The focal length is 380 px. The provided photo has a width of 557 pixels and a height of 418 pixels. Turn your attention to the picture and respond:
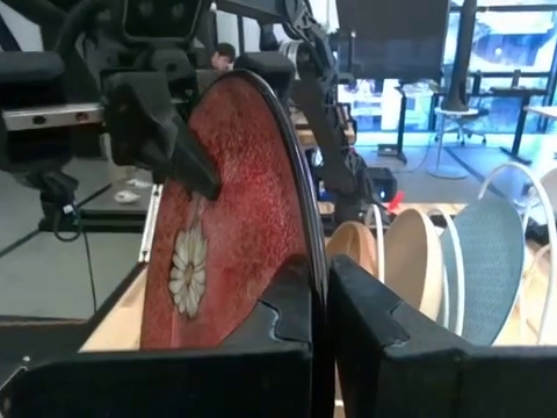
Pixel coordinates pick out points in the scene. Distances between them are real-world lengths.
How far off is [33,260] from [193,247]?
101.50 inches

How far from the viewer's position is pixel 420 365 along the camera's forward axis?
0.149ft

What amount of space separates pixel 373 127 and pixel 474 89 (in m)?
1.110

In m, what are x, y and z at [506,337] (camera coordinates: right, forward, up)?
(0.293, 0.468, -0.165)

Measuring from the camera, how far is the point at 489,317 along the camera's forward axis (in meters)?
0.326

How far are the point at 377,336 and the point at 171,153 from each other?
16.7cm

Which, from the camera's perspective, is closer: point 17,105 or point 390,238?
point 17,105

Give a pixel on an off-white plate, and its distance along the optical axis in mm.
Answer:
(414, 276), 349 mm

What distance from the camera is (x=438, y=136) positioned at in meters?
4.012

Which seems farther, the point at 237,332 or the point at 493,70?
the point at 493,70

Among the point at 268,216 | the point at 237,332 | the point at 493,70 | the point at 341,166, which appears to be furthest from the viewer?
the point at 493,70

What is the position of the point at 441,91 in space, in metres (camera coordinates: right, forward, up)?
(1.635, 3.677, 1.180)

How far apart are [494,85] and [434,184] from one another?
1472mm

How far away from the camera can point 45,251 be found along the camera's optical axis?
2.427 metres

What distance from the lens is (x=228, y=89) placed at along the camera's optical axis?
0.540 ft

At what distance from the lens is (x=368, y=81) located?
388.1 centimetres

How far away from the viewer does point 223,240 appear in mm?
171

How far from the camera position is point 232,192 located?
6.63 inches
